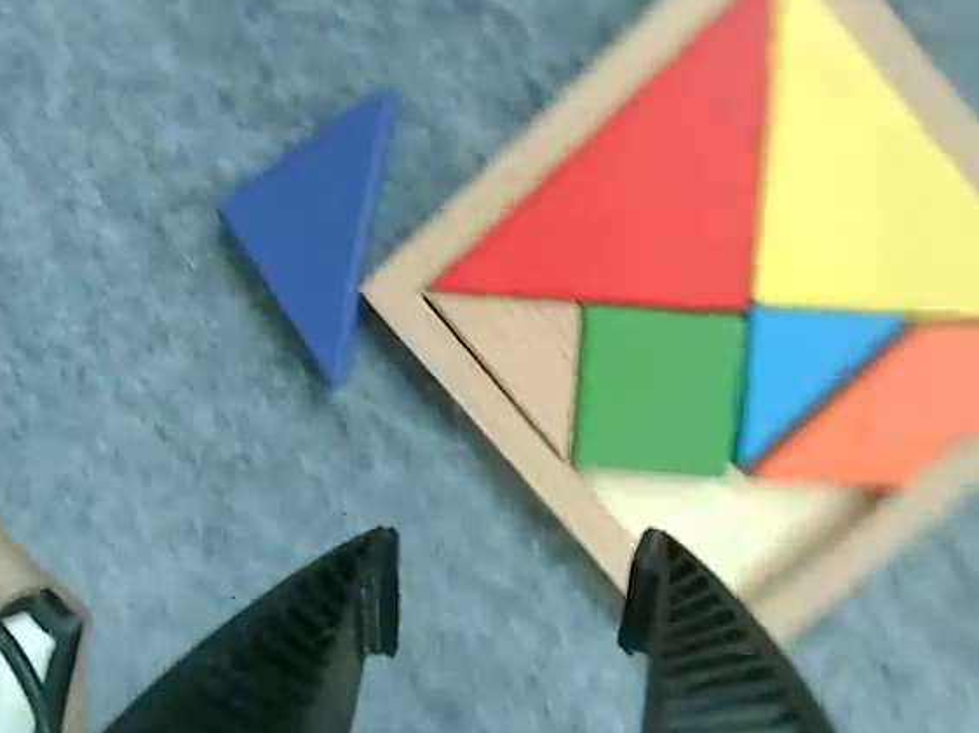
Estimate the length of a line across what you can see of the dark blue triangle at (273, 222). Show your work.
Physical size ≈ 3.3 cm
Edges: (221, 213), (368, 240)
Apparent size = sqrt((368 - 221)^2 + (240 - 213)^2) = 149 px
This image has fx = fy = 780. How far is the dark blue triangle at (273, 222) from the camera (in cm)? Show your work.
Distance from the camera = focal length * physical size / apparent size = 780 * 3.3 / 149 = 17.3 cm
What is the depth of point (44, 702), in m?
0.19
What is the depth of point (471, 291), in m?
0.17
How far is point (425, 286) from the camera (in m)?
0.17
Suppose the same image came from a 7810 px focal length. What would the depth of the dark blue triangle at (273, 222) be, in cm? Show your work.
Distance from the camera = focal length * physical size / apparent size = 7810 * 3.3 / 149 = 173.0 cm
